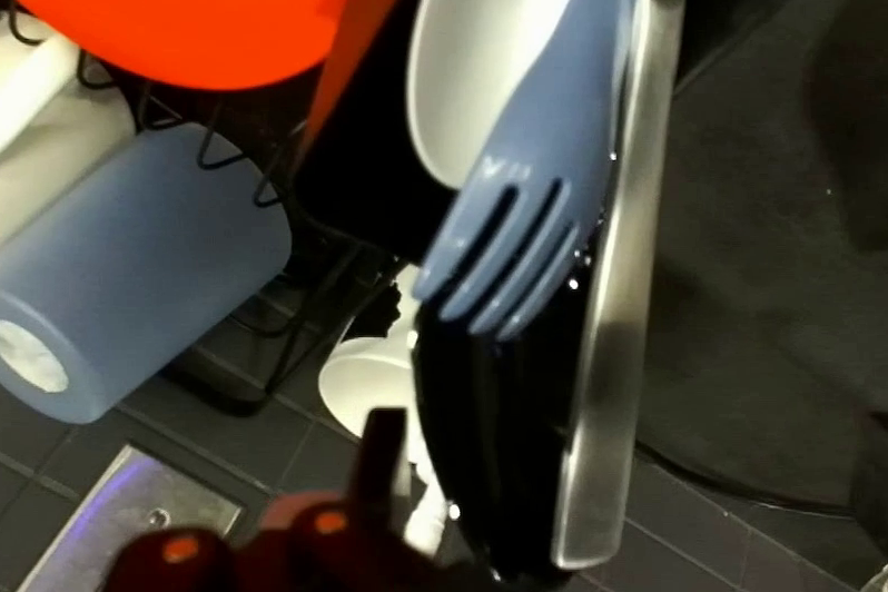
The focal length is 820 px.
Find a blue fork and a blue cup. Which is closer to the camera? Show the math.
Blue fork: pixel (524, 214), depth ≈ 14.5 cm
Blue cup: pixel (154, 247), depth ≈ 33.9 cm
Compare the depths: 14.5 < 33.9
Closer: blue fork
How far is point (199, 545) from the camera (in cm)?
10.6
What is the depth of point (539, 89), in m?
0.148
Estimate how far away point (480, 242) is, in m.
0.150
